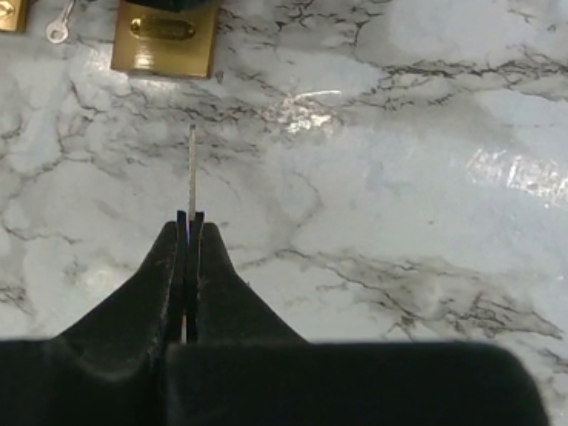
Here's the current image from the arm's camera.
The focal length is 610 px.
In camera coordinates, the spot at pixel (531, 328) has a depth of 30 centimeters.
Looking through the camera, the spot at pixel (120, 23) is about 32 centimeters away.
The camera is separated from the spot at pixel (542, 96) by 29 centimeters.
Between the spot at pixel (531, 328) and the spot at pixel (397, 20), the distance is 16 centimeters.
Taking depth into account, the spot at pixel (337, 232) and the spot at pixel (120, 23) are 16 centimeters apart.
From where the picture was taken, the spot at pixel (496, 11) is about 30 centimeters away.
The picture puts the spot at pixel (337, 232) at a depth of 31 centimeters.
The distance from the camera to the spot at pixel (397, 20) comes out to 31 centimeters.
